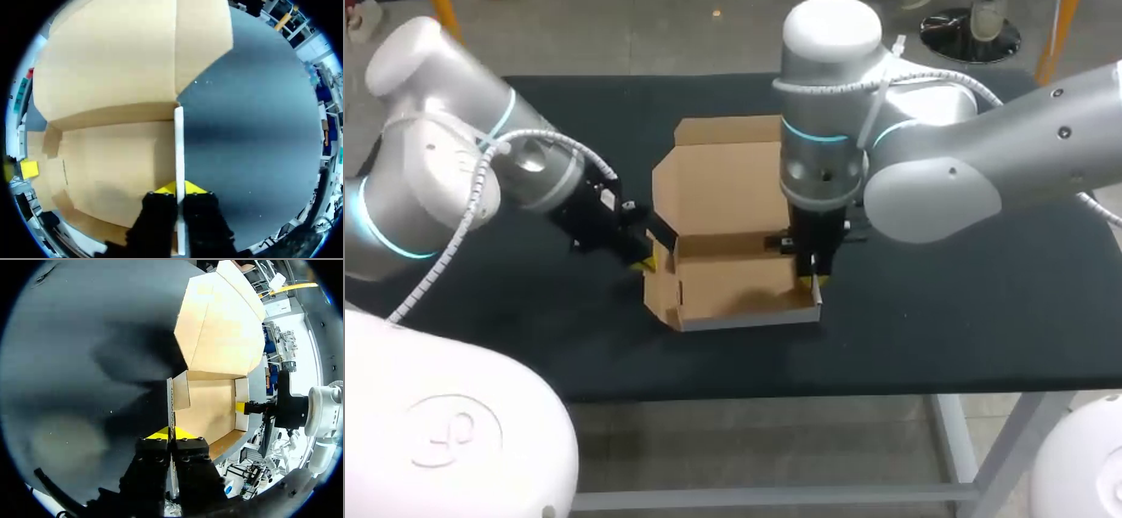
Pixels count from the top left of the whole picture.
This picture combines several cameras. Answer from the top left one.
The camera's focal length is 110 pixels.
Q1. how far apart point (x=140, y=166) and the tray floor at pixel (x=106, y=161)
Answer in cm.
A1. 4.5 cm

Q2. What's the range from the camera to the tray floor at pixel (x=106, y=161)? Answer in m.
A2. 0.109 m

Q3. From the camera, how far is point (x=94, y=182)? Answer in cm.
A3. 10.7 cm

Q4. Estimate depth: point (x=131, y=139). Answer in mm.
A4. 111 mm

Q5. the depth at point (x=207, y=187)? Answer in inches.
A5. 4.4 in

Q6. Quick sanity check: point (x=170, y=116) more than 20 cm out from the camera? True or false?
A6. false

